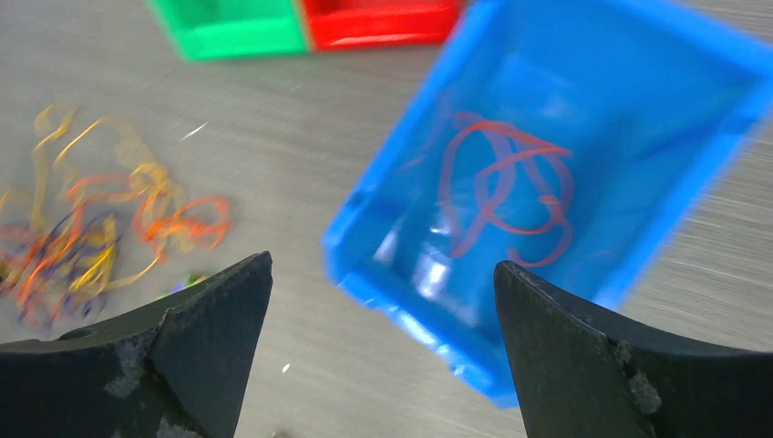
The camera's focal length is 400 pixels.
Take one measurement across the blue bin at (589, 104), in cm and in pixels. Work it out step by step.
Physical size ≈ 14.5 cm
Edge pixels: (431, 73), (656, 245)
Apparent size = √((656 − 431)² + (245 − 73)²) = 283 px
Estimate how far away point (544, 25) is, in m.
0.25
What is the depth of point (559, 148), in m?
0.30
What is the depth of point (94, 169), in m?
0.40
